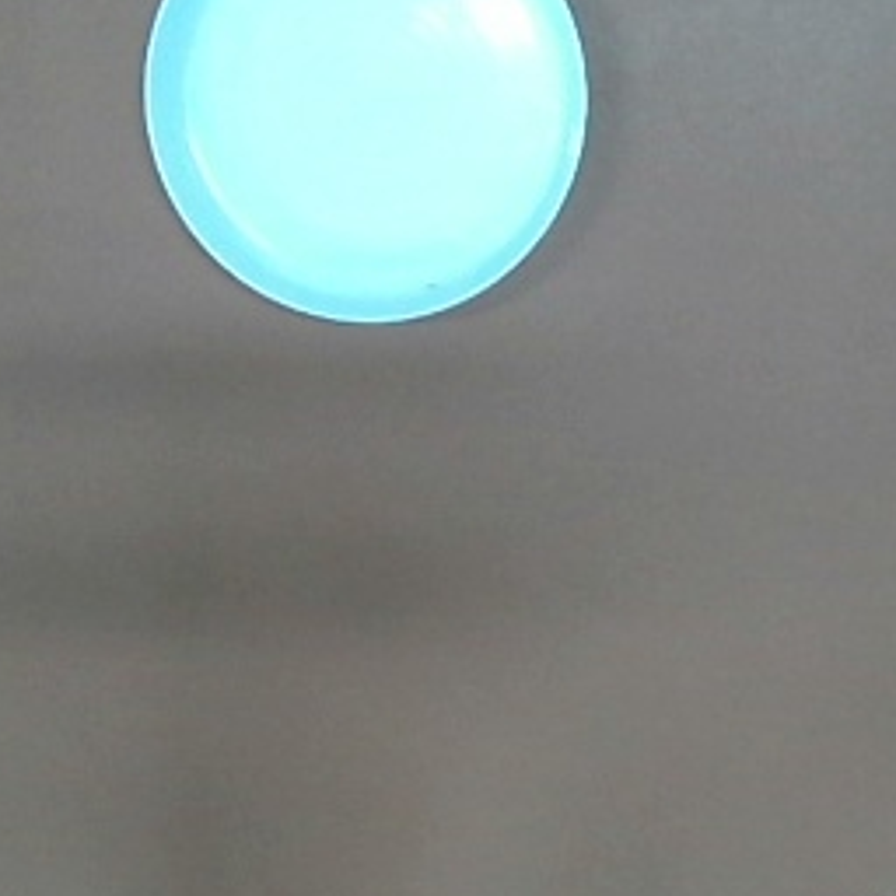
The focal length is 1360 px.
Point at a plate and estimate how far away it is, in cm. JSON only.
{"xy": [369, 85], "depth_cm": 57.1}
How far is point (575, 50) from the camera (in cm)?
55.8
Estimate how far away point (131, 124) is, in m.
0.582
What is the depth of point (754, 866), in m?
0.658
